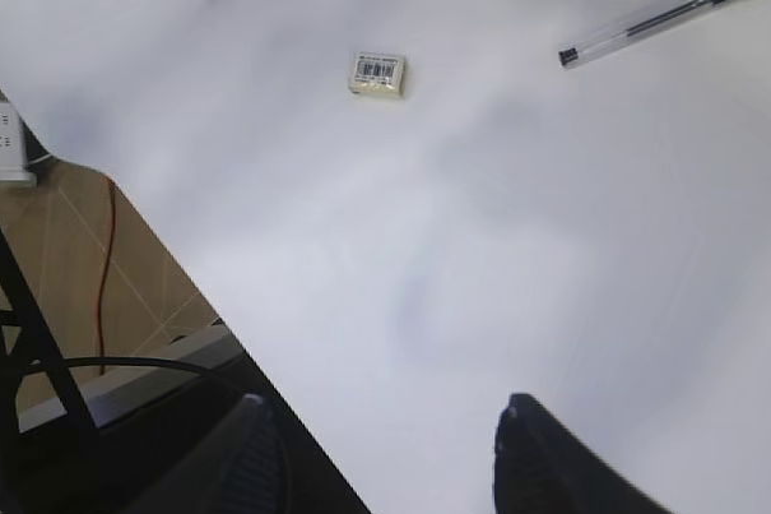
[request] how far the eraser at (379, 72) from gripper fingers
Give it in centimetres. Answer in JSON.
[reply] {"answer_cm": 29.7}
